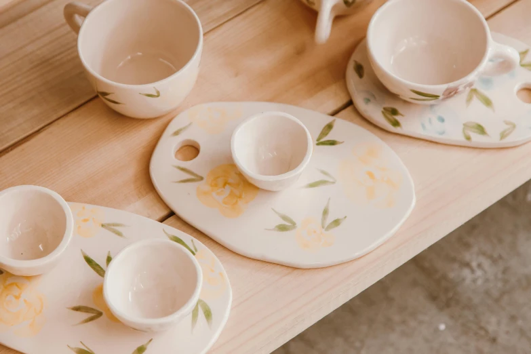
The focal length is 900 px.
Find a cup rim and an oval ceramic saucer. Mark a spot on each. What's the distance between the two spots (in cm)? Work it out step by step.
Cup rim: pixel (158, 320), depth ≈ 69.5 cm
Oval ceramic saucer: pixel (296, 214), depth ≈ 78.6 cm
Difference across the image ≈ 13.4 cm
Depth difference = 78.6 - 69.5 = 9.1 cm
Distance = √(difference across the image² + depth difference²) = √(13.4² + 9.1²) = 16.2 cm
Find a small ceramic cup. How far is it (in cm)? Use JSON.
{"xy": [152, 285], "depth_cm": 75.2}
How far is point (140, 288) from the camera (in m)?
0.752
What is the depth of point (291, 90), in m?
0.855
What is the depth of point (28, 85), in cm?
85.8
